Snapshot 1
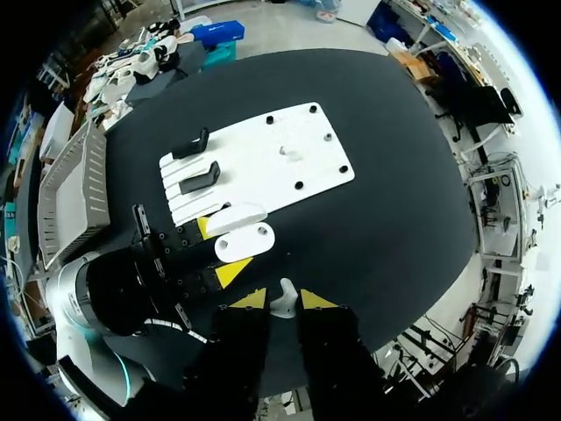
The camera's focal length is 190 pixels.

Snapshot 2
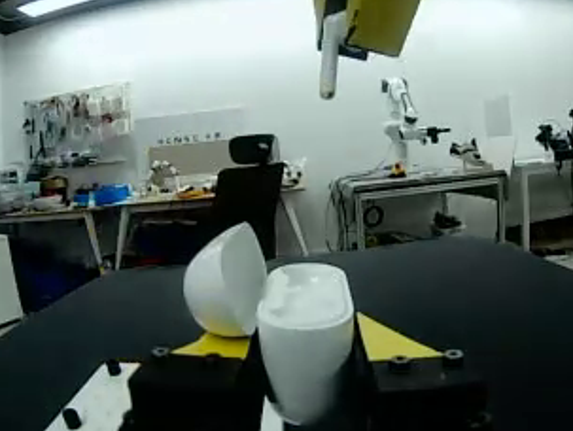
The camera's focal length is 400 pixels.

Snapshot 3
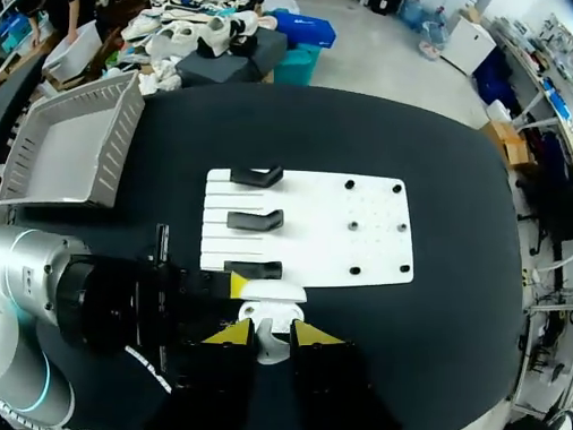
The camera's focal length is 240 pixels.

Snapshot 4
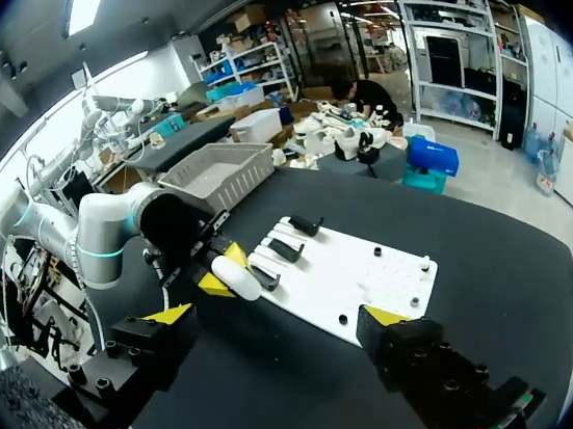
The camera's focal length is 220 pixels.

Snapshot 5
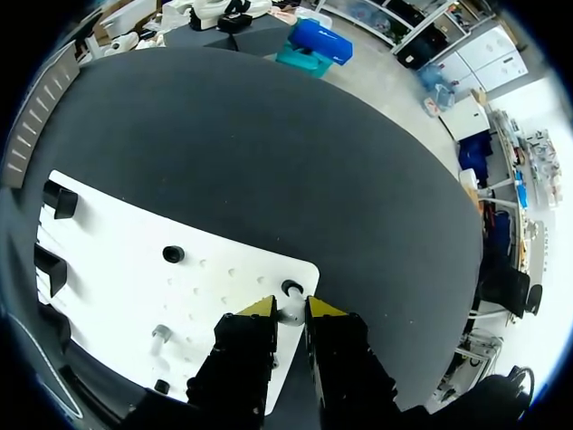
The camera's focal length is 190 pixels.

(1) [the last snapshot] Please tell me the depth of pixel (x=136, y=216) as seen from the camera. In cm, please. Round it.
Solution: 10
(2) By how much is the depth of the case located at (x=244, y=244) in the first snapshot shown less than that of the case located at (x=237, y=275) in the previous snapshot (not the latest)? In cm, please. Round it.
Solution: 5
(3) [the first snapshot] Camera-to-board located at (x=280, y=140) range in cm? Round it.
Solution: 27
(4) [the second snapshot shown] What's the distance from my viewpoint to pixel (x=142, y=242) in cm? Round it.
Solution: 266
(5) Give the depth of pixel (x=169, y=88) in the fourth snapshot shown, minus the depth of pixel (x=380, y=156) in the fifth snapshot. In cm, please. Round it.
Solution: 356
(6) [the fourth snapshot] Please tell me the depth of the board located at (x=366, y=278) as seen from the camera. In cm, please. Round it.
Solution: 29
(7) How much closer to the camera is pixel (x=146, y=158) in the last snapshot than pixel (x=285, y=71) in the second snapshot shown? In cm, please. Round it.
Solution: 285
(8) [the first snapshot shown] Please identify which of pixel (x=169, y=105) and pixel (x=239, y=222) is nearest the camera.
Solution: pixel (x=239, y=222)
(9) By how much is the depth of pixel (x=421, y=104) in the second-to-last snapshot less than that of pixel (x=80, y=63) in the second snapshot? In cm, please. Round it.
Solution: 66
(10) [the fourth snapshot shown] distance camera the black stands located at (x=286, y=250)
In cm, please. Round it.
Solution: 34
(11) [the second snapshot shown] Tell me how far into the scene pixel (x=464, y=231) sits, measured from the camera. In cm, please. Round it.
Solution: 297
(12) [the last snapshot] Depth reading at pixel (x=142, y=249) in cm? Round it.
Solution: 10
